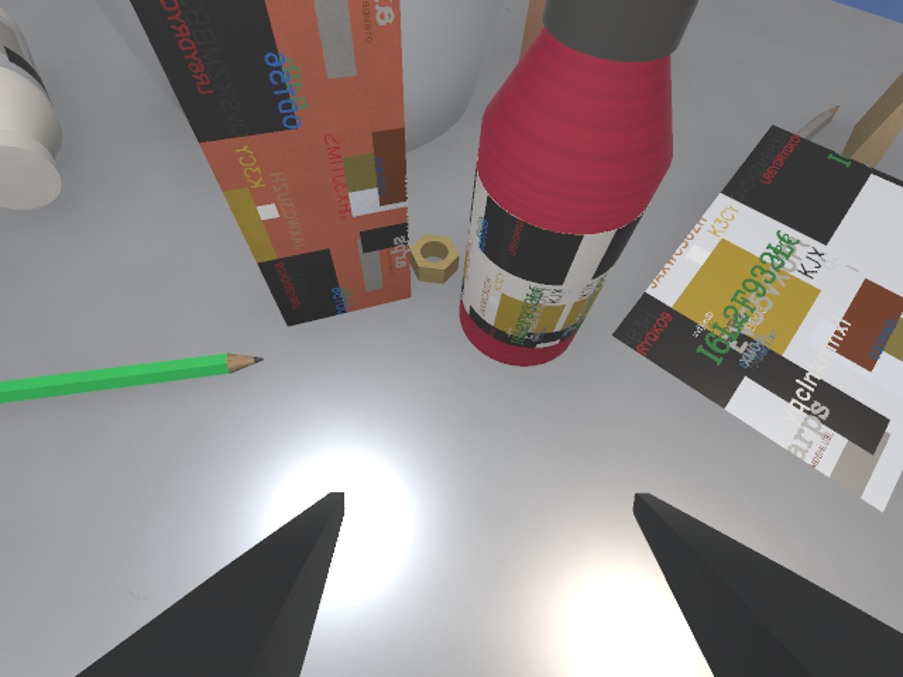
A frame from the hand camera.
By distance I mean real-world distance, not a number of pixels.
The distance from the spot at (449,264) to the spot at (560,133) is 9.6 centimetres.
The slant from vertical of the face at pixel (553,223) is 0 deg.
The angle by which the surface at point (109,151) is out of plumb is 90 deg.
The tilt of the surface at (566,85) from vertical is 27 deg.
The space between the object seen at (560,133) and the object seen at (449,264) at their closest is 0.9 centimetres.
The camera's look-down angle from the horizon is 58 deg.
